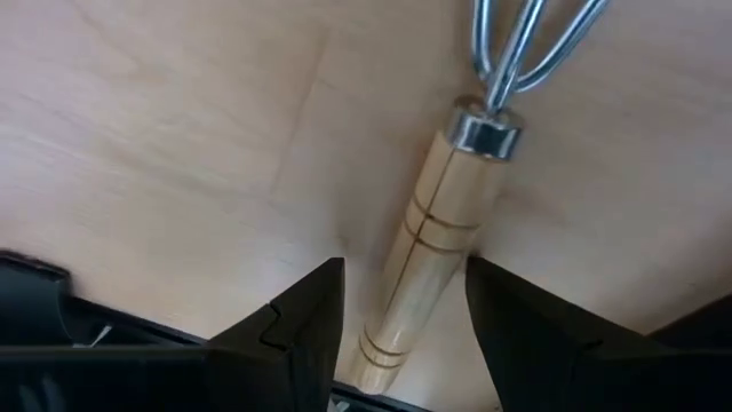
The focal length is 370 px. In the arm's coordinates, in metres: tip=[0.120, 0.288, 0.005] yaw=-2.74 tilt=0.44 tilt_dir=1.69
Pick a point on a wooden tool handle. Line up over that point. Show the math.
Wooden tool handle: pixel (461, 176)
Where the gripper would land: (403, 270)
Offset right in the image ≈ 0.009 m
Offset up in the image ≈ 0.043 m
Image right, in the arm's axes = (cos(yaw), sin(yaw)) = (cos(-2.74), sin(-2.74)) = (-0.920, -0.391)
Image up, in the arm's axes = (-sin(yaw), cos(yaw)) = (0.391, -0.920)
Move = offset right × image right + offset up × image up = 0.009 × (-0.920, -0.391) + 0.043 × (0.391, -0.920) = (0.009, -0.043) m
Goal = tip + move = (0.120, 0.288) + (0.009, -0.043) = (0.129, 0.245) m
Length of the move = √(0.009² + (-0.043)²) = 0.044 m
Lined up to begin with (within 0.02 m)? 0.044 ≥ 0.02, so no
